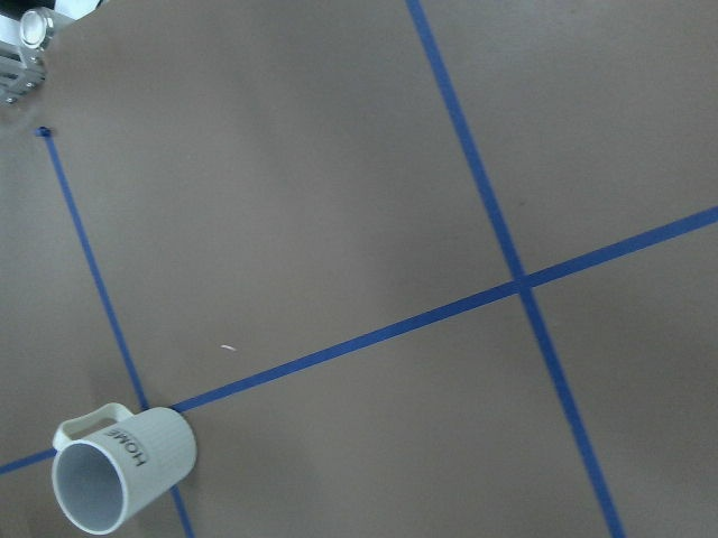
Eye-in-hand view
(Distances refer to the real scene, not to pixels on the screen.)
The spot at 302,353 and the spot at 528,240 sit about 8.6 inches from each other.
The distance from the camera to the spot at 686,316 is 14.1 inches.
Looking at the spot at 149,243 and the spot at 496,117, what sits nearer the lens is the spot at 496,117.
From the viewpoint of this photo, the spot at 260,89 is 18.1 inches away.
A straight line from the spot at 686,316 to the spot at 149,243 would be 18.4 inches long.
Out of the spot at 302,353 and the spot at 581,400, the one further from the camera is the spot at 302,353.
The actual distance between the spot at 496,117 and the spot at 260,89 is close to 8.2 inches.
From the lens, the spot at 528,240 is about 15.4 inches away.
